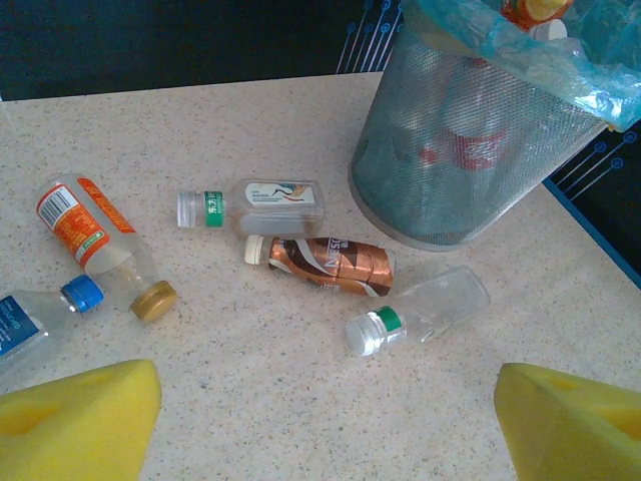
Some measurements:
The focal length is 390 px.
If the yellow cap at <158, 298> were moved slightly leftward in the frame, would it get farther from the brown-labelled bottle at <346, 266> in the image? yes
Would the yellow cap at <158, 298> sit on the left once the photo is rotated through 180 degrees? no
